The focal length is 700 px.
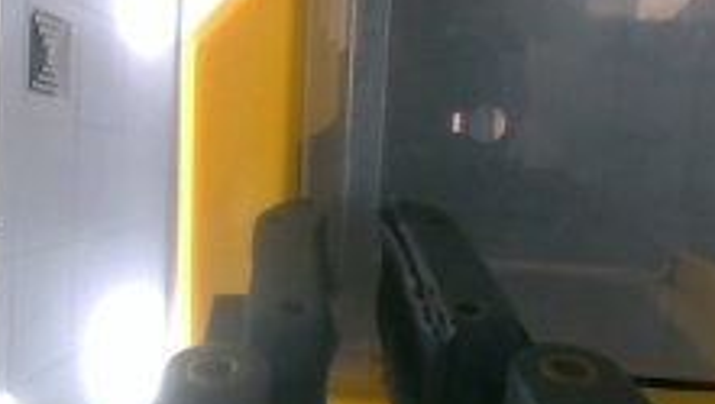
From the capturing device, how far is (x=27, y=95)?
271.4 centimetres

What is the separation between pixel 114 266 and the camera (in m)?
3.477

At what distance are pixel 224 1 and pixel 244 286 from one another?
4.1 centimetres

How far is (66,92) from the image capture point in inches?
117.43

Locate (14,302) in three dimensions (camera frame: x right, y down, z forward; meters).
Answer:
(-1.388, 0.406, 2.694)

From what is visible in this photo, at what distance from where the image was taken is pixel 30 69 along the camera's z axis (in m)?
2.723

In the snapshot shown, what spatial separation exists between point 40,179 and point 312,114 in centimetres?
303.3

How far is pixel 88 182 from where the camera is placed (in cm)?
319.4

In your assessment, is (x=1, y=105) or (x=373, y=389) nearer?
(x=373, y=389)

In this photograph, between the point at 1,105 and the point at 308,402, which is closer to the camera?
the point at 308,402

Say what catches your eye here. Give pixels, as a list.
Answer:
- clear drawer (596,72)

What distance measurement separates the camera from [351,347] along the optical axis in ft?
0.308

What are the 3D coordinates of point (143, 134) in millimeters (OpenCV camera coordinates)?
(-1146, -363, 3662)

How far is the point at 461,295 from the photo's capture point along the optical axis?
0.262 ft

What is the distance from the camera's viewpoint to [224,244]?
0.297 feet

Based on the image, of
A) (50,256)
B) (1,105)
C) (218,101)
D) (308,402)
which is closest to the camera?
(308,402)

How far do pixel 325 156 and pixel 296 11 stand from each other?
0.076ft

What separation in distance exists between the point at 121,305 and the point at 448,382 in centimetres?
373.0
